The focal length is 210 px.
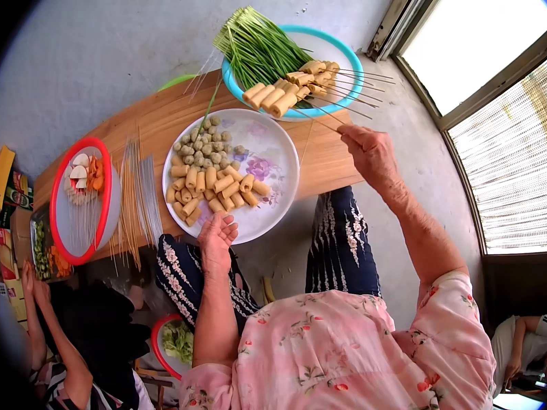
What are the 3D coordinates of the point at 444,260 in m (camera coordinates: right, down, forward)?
(0.250, 0.085, 0.227)

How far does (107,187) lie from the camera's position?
0.396 metres

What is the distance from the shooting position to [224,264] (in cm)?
39.9

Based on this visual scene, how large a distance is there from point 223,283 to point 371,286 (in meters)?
0.330

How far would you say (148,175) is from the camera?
0.525 meters

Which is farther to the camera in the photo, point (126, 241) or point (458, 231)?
point (458, 231)

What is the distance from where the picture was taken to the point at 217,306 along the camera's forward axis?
346mm

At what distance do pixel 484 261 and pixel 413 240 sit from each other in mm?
1184

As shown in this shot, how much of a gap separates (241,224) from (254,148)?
0.200 metres

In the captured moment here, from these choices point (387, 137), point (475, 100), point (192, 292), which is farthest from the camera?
point (475, 100)

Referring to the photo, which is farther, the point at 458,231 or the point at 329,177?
the point at 458,231

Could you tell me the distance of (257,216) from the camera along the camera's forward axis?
50.8cm

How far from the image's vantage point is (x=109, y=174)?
402 mm

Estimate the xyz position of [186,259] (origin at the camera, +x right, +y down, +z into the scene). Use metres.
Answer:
(-0.174, 0.108, 0.382)

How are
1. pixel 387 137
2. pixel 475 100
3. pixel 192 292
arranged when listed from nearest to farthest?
pixel 387 137 < pixel 192 292 < pixel 475 100

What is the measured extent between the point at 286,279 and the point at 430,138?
105.6 cm

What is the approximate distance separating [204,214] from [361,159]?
38.6 cm

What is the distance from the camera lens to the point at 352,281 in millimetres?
435

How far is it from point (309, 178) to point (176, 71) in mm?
798

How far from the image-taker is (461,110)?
710mm

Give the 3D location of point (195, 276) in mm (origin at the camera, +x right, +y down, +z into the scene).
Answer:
(-156, 140, 377)

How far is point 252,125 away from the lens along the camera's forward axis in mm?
551
